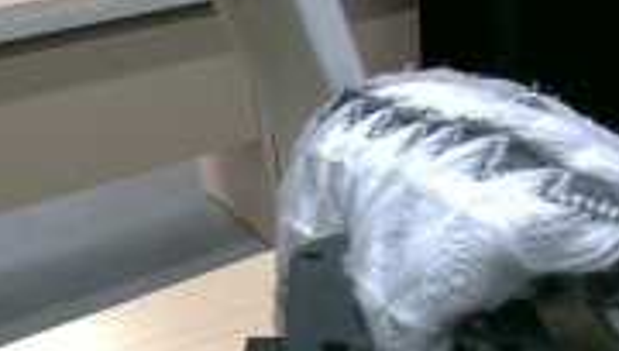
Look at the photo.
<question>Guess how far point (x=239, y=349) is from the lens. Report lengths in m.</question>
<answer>approximately 0.49m</answer>
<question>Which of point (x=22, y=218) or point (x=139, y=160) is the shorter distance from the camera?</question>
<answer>point (x=139, y=160)</answer>
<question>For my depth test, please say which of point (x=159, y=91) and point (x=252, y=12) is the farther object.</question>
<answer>point (x=159, y=91)</answer>
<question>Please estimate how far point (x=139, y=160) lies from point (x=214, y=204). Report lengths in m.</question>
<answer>approximately 0.65m</answer>
